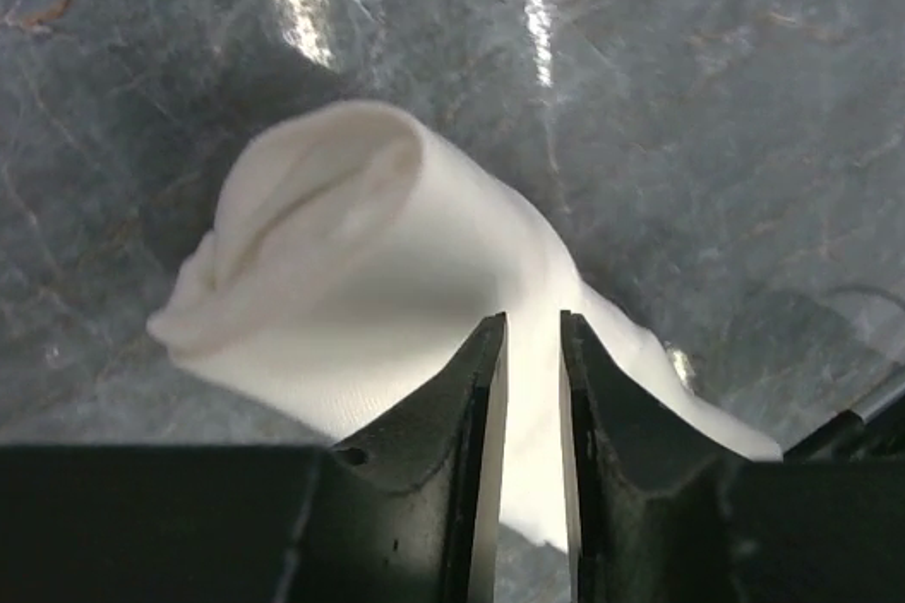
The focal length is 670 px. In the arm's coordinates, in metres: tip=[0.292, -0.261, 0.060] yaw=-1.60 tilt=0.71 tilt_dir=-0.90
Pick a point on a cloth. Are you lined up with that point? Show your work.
Cloth: pixel (360, 249)
Where the gripper would land if lowered straight down: (507, 310)
Offset right in the picture ≈ -0.033 m
Offset up in the picture ≈ 0.027 m
Picture right, in the arm's axes = (cos(yaw), sin(yaw)) = (cos(-1.60), sin(-1.60)) = (-0.029, -1.000)
Picture up, in the arm's axes = (-sin(yaw), cos(yaw)) = (1.000, -0.029)
Move = offset right × picture right + offset up × picture up = -0.033 × (-0.029, -1.000) + 0.027 × (1.000, -0.029) = (0.028, 0.032) m
New position = tip + move = (0.292, -0.261) + (0.028, 0.032) = (0.320, -0.229) m
Length of the move = √(0.028² + 0.032²) = 0.043 m
Lined up (within 0.02 m)? 0.043 ≥ 0.02, so no
